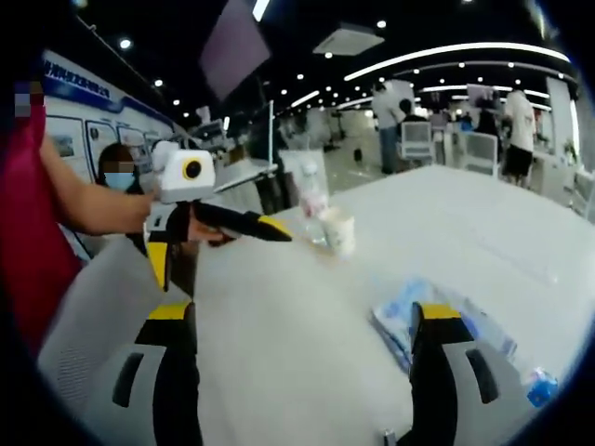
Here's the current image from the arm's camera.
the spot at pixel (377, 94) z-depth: 287 cm
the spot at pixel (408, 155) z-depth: 235 cm
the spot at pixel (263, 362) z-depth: 20 cm
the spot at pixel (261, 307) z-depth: 30 cm
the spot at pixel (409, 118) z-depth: 216 cm
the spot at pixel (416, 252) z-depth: 34 cm
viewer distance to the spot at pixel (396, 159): 312 cm
